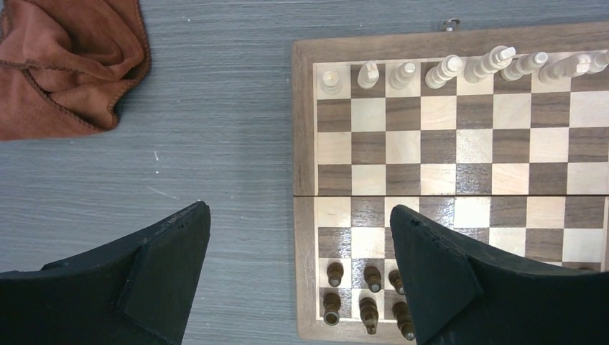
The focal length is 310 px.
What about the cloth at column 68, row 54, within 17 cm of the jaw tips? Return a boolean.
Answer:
false
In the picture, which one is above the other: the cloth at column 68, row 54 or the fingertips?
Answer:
The cloth at column 68, row 54 appears above the fingertips in the picture.
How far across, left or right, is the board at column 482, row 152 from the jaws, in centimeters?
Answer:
Close to 15.9 cm to the right.
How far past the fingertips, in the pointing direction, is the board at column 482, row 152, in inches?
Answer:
Looks like 4.2 in.
